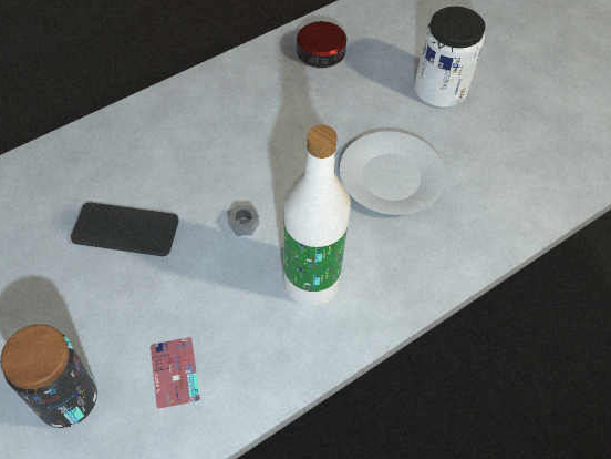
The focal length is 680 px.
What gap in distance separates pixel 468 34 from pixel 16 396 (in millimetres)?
794

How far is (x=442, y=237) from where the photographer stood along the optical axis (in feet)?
3.228

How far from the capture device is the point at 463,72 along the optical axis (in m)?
1.054

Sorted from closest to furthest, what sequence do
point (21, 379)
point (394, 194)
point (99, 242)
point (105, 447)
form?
1. point (21, 379)
2. point (105, 447)
3. point (99, 242)
4. point (394, 194)

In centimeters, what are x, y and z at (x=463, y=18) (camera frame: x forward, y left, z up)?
(102.9, -23.5, 31.5)

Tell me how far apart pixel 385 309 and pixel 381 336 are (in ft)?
0.129

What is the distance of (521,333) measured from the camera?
67.49 inches

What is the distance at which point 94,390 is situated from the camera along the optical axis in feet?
2.706

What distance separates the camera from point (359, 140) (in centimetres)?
105.6

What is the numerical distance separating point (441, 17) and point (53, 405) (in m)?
0.757

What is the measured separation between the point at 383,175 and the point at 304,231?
0.994ft

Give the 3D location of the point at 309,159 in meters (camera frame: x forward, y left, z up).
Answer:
(0.705, -0.004, 0.073)

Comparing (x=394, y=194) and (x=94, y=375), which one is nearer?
(x=94, y=375)

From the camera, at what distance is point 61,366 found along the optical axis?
0.715 metres

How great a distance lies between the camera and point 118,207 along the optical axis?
986 millimetres

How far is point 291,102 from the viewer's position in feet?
3.670

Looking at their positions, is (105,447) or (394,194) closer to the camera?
(105,447)
